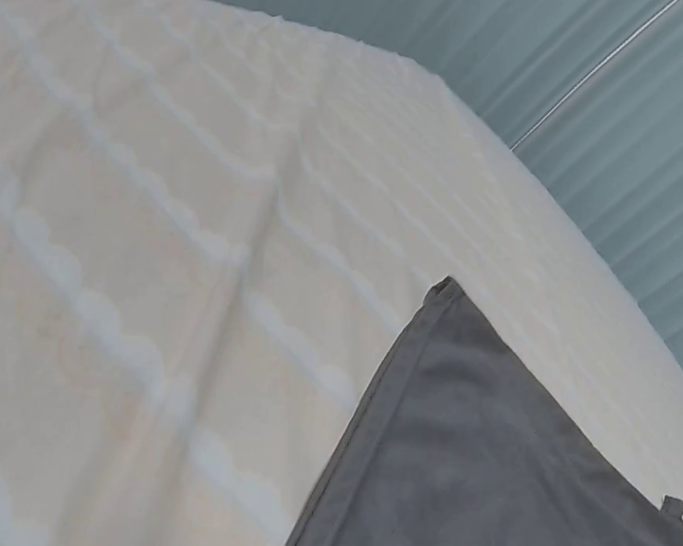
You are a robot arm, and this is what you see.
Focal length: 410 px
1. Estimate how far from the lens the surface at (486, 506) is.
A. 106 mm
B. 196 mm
B
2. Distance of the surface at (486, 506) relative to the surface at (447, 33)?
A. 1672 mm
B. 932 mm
A
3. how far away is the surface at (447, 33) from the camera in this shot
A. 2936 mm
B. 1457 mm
B
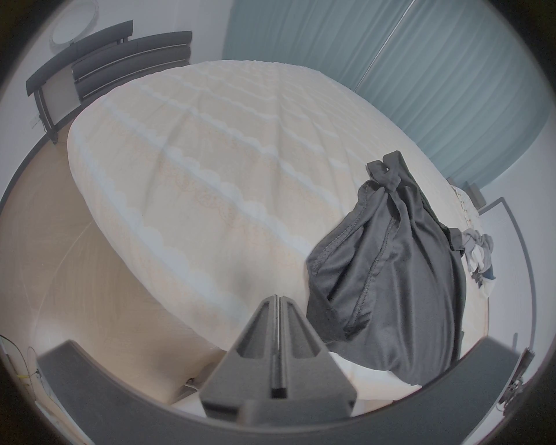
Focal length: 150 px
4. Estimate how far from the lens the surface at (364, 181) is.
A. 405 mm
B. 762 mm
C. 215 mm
C
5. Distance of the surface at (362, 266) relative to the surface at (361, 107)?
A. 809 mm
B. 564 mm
A
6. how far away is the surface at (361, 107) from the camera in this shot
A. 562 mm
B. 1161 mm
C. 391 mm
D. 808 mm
A
